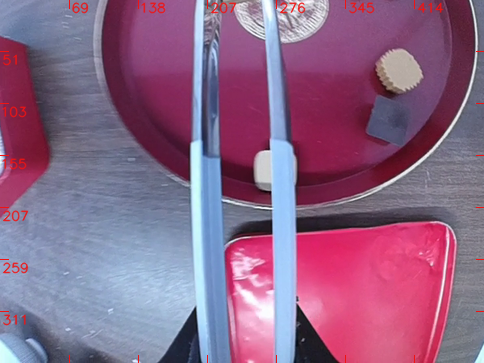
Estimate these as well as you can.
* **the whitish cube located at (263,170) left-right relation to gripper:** right
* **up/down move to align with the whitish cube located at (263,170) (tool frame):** 12 millimeters up
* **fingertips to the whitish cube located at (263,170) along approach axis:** 103 millimeters
